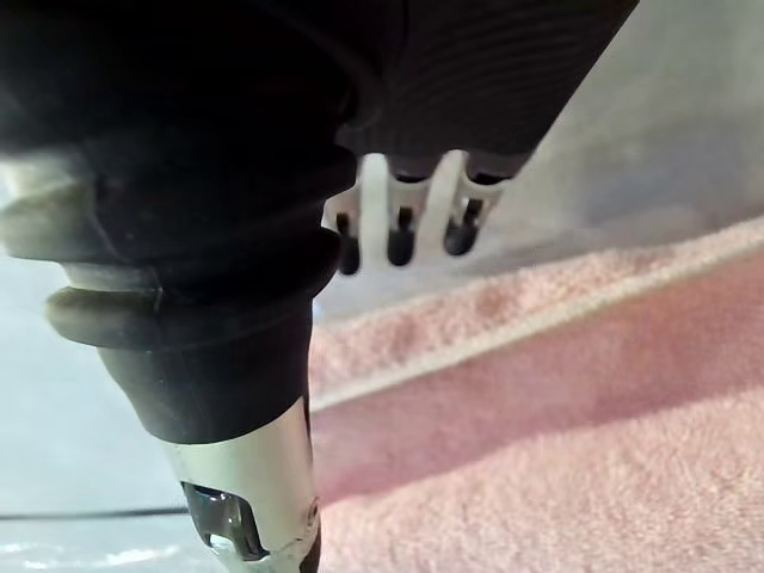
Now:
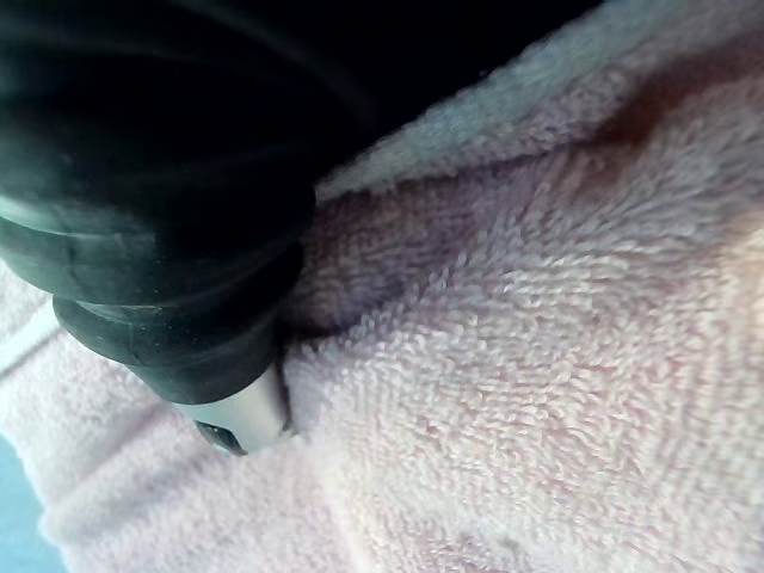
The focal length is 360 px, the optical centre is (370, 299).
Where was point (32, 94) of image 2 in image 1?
on the gripper
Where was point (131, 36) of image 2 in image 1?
on the gripper
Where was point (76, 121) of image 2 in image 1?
on the gripper
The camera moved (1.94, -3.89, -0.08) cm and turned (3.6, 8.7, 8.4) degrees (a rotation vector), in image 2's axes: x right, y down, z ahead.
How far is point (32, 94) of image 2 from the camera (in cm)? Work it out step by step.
Match in image 1: it moves with the camera, so can't triangulate
Estimated depth ≈ 2.9 cm
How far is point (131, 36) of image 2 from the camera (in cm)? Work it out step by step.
Match in image 1: it moves with the camera, so can't triangulate
Estimated depth ≈ 3.0 cm
